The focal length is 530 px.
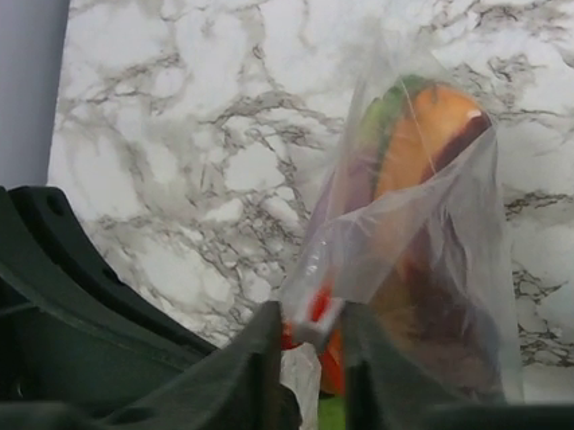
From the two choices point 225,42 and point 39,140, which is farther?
point 39,140

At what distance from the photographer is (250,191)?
1.436 ft

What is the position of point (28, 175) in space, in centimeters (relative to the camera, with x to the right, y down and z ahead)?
(-27.9, -4.2, 60.5)

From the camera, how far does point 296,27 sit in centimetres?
42.0

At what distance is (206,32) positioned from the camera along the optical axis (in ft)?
1.542

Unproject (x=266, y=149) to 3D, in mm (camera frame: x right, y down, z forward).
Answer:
(-15, -51, 430)

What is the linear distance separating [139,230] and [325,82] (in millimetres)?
227

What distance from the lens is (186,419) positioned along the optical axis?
7.1 centimetres

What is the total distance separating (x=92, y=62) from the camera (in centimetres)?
55.0

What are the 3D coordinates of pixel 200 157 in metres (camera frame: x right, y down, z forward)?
(-0.073, -0.048, 0.468)

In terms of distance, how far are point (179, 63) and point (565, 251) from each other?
35.4 centimetres

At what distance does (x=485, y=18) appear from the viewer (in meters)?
0.340

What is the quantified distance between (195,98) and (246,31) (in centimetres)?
7.3

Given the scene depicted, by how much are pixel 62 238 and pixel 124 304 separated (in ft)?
0.102

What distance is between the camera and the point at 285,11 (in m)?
0.426

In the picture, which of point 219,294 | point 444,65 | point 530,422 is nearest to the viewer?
point 530,422

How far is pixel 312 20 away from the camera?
41.2 cm

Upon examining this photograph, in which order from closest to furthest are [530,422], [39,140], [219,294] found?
1. [530,422]
2. [219,294]
3. [39,140]

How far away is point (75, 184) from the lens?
55.8 centimetres

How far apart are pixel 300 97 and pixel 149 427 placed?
0.370 meters

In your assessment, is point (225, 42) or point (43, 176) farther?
point (43, 176)

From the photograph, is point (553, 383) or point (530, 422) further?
point (553, 383)

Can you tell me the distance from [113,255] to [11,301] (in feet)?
1.223
